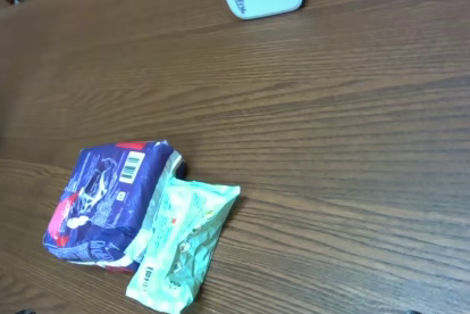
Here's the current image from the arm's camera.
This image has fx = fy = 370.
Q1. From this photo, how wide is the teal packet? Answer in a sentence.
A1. The real width of the teal packet is roughly 57 mm.

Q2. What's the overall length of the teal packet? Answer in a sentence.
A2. Measured end to end, the teal packet is approximately 122 mm.

